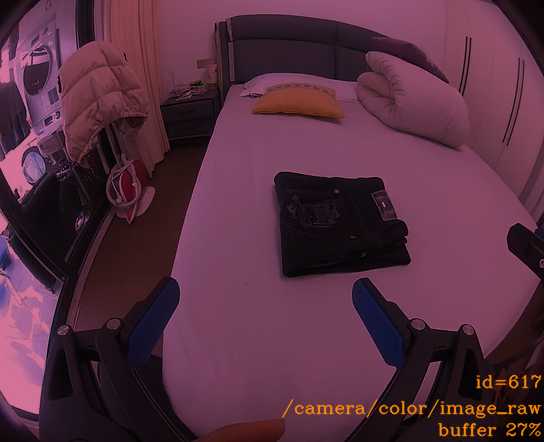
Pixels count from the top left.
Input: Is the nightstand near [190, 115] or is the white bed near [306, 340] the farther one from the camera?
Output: the nightstand
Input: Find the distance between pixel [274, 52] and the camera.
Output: around 1.56 m
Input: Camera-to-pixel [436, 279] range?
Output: around 0.26 m
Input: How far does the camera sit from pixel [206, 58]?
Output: around 1.65 m
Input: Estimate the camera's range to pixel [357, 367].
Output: around 0.19 m
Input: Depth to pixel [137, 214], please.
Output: around 1.32 m
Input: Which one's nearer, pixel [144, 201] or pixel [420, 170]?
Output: pixel [420, 170]
